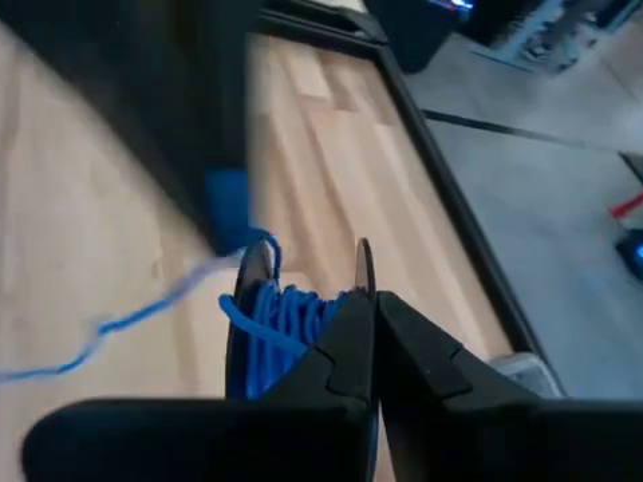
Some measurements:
Along the camera's viewing axis, the tabletop at (x=126, y=368) is 10.5 inches out.
Behind the spot at (x=152, y=371), at a greater camera distance, sits the spot at (x=512, y=300), by 6.5 inches.
From the camera's viewpoint, the closer of the spot at (x=582, y=91) and the spot at (x=162, y=232) is the spot at (x=162, y=232).
The camera depth at the spot at (x=627, y=311) is 80.8 inches.
